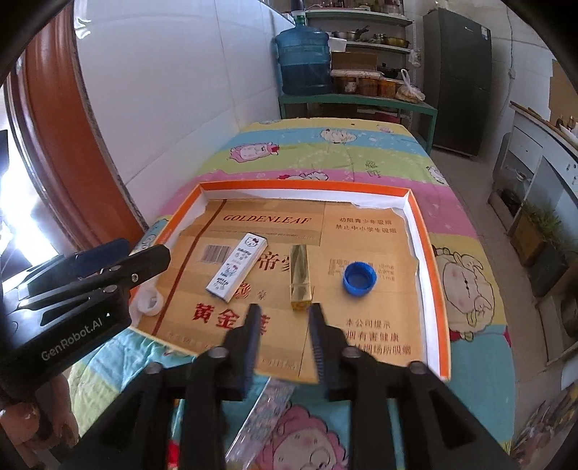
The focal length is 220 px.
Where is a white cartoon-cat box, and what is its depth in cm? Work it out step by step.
Pixel: (237, 268)
Endpoints: (226, 258), (248, 272)
Size in the image = √((248 − 226)² + (272 − 258)²) = 26 px
Physical size ≈ 2.7 cm
Depth = focal length × physical size ÷ size in the image = 220 × 2.7 ÷ 26 = 22.8 cm
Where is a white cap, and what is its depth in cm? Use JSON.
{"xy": [150, 302], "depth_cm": 20.5}
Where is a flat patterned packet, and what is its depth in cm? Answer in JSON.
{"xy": [260, 416], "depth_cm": 12.2}
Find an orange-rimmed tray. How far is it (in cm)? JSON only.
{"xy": [303, 188], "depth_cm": 28.2}
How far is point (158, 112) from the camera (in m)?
0.294
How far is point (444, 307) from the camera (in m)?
0.142
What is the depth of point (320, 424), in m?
0.125
